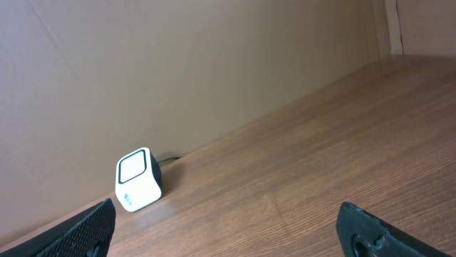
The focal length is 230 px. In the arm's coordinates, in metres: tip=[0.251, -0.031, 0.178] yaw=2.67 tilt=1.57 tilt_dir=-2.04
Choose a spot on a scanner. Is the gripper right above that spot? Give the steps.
Scanner: pixel (139, 178)
Going straight down, the gripper lands: below the picture
Error right in the picture ~ -0.266 m
Error up in the picture ~ 0.327 m
Picture right, in the arm's axes = (cos(yaw), sin(yaw)) = (cos(2.67), sin(2.67)) = (-0.891, 0.454)
Picture up, in the arm's axes = (-sin(yaw), cos(yaw)) = (-0.454, -0.891)
Move = error right * picture right + error up * picture up = -0.266 * (-0.891, 0.454) + 0.327 * (-0.454, -0.891) = (0.089, -0.412) m
New position = tip + move = (0.251, -0.031) + (0.089, -0.412) = (0.340, -0.443) m
Distance to move = sqrt(0.089**2 + (-0.412)**2) = 0.422 m
Lined up (within 0.02 m)? 0.422 >= 0.02, so no
